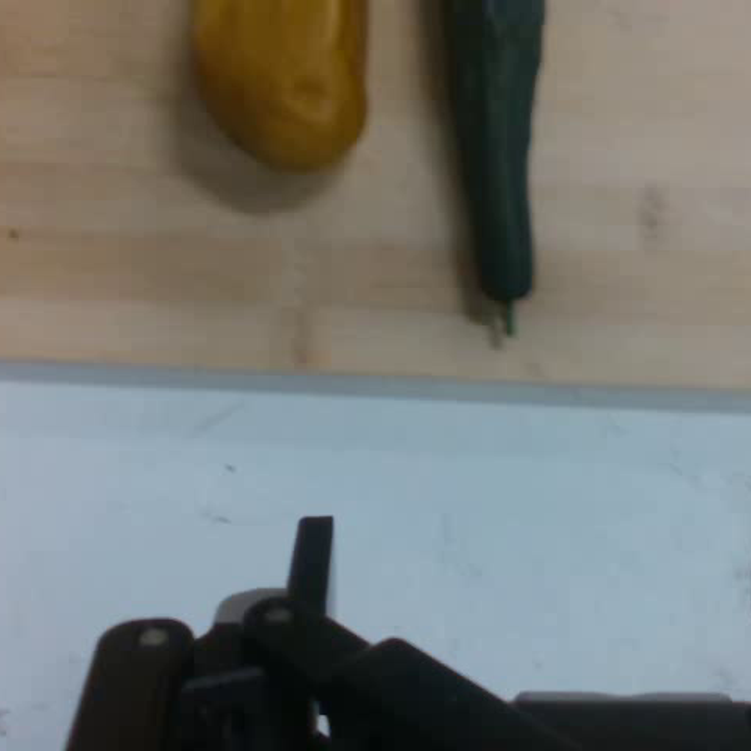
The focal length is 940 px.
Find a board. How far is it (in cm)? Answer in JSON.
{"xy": [118, 235], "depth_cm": 33.3}
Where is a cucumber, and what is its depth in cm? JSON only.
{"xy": [495, 141], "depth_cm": 30.6}
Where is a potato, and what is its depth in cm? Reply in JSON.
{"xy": [280, 80], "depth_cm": 28.6}
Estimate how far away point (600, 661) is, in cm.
31.8
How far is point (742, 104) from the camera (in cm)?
33.0
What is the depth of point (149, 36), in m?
0.339
